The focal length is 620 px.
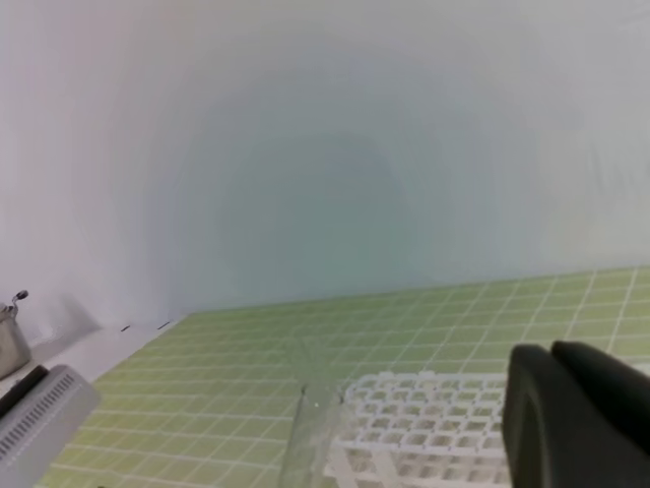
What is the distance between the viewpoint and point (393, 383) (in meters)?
0.544

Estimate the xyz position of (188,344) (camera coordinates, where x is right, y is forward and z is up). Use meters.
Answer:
(-0.223, 1.096, -0.146)

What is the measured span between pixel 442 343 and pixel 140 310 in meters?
0.815

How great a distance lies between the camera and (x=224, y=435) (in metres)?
0.719

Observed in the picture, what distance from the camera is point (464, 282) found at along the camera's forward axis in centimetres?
90.9

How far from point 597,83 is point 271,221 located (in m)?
0.539

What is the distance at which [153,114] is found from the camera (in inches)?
42.95

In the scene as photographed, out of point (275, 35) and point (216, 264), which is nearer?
point (275, 35)

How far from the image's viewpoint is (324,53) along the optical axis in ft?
2.849

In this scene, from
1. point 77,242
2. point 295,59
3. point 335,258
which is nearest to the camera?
point 295,59

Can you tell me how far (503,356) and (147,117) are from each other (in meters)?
0.752

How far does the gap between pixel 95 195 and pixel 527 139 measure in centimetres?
87.1

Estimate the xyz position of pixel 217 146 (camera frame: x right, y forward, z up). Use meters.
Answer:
(-0.162, 1.043, 0.193)

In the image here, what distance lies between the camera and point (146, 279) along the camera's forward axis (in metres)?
1.305

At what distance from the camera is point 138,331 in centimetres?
131.9

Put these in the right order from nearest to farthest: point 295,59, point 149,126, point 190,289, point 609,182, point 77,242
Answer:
point 609,182, point 295,59, point 149,126, point 190,289, point 77,242

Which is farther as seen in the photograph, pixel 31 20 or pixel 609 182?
pixel 31 20

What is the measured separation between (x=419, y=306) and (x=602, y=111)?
343mm

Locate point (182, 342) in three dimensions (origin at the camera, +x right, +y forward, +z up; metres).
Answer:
(-0.239, 1.122, -0.146)

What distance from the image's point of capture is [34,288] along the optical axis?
1.558 metres

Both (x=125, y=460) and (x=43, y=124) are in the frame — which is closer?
(x=125, y=460)

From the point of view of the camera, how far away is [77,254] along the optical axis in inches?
55.02

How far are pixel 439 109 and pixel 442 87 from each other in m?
0.028
